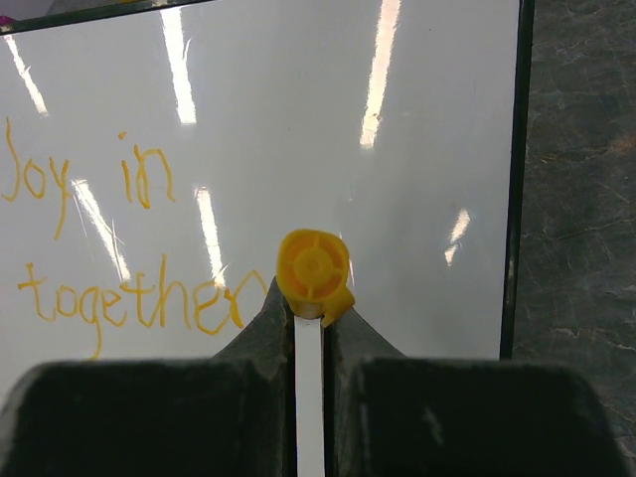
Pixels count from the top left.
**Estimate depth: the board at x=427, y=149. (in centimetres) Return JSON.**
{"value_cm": 18.0}

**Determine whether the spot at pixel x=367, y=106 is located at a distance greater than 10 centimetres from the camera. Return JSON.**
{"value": true}

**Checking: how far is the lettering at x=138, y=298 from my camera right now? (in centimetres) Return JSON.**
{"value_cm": 24.8}

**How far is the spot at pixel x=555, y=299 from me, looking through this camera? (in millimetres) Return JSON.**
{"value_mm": 256}

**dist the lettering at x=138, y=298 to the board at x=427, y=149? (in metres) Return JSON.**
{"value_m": 0.196}

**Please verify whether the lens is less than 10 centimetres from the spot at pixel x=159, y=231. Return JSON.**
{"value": false}

